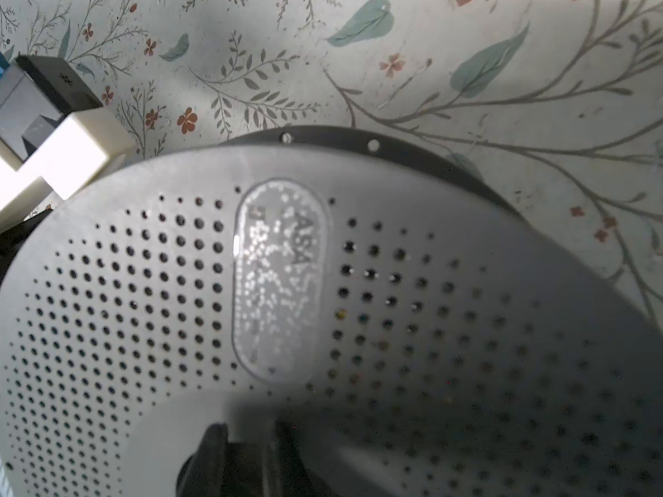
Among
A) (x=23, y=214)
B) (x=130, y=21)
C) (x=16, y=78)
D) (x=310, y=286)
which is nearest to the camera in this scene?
(x=310, y=286)

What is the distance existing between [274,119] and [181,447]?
16.7cm

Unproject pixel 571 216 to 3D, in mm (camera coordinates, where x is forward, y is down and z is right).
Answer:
(167, -12, 88)

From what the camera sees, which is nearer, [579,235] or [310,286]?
[310,286]

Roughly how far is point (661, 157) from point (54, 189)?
0.218m

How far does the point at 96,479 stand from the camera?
0.105 metres

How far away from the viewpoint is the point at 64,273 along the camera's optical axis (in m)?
0.089

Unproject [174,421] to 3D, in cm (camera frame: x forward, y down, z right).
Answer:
(9.6, 4.4, -4.3)

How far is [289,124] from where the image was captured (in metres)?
0.209

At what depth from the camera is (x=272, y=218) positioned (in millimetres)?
83

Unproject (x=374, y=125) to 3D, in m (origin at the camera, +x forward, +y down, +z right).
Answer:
(0.192, -0.057, 0.019)

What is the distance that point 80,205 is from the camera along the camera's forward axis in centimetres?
8.4

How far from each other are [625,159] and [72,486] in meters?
0.218

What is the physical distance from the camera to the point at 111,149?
0.126 m

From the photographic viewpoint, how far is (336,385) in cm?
9.1

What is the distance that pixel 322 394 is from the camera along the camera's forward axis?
0.092 meters

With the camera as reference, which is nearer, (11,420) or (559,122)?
(11,420)

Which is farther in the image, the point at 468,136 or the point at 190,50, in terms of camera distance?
the point at 190,50

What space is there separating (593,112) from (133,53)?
0.275 metres

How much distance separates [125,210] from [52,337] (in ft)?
0.152

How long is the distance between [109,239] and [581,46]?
0.182m

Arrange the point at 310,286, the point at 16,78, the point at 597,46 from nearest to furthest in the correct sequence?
the point at 310,286
the point at 16,78
the point at 597,46

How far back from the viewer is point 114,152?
0.127 meters
